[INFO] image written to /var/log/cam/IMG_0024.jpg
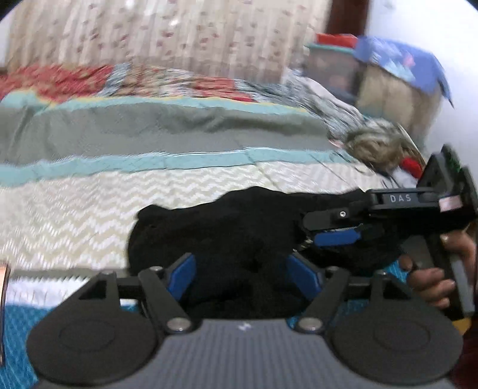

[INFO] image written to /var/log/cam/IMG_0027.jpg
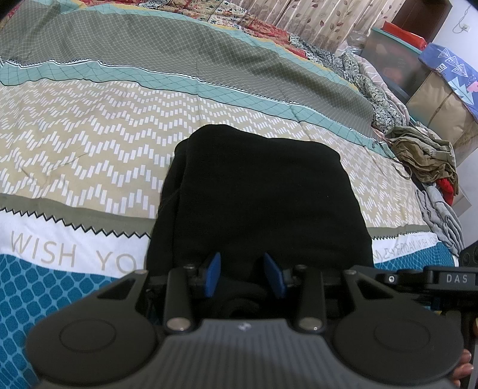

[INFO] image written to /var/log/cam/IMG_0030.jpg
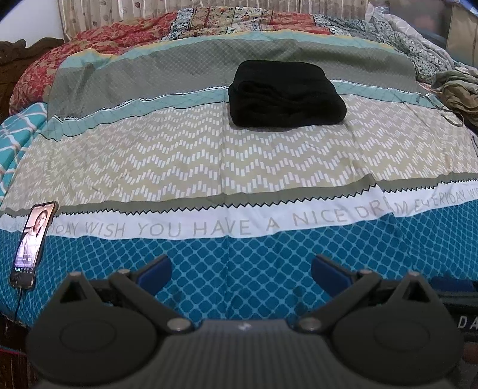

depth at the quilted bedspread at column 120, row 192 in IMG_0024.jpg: 36.4 centimeters
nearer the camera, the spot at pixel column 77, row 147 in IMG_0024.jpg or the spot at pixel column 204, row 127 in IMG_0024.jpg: the spot at pixel column 77, row 147 in IMG_0024.jpg
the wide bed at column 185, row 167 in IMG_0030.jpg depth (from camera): 30.1 centimeters
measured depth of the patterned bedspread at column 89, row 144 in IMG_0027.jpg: 18.9 centimeters
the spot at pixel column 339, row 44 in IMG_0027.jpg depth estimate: 107.8 centimeters
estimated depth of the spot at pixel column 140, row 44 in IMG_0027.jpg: 39.1 centimeters
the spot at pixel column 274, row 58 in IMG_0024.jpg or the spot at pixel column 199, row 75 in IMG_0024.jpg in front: the spot at pixel column 199, row 75 in IMG_0024.jpg
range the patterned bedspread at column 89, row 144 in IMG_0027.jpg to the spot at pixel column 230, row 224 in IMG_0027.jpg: 17.9 centimeters
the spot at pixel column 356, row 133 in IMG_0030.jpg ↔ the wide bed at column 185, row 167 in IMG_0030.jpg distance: 27.4 centimeters
